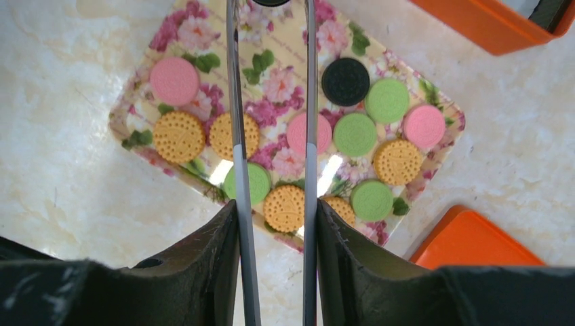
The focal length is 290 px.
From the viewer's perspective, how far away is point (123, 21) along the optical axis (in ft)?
0.879

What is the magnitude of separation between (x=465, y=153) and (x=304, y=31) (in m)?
0.215

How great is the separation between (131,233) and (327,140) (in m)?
0.221

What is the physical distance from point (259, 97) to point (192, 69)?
67 mm

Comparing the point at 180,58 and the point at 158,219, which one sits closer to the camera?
the point at 180,58

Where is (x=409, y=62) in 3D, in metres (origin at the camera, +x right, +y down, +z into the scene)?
(0.124, -0.104, 0.298)

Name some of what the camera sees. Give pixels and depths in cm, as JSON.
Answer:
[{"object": "cookies", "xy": [354, 134], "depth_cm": 29.2}, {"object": "tray", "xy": [278, 85], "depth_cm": 28.4}]

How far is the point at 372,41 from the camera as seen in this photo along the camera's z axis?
27.7cm

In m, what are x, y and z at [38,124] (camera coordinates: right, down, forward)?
(-0.236, -0.038, 0.275)

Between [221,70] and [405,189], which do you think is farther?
[405,189]

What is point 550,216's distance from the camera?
34.0cm

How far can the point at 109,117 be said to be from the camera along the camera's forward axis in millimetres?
263

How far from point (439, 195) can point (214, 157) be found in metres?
0.246

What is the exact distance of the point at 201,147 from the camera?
278 millimetres

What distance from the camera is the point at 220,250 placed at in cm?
8.6

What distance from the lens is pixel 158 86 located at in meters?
0.270

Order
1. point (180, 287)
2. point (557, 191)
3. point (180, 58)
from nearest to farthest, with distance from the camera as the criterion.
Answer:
point (180, 287) < point (180, 58) < point (557, 191)

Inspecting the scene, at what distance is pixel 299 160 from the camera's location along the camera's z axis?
0.297 m
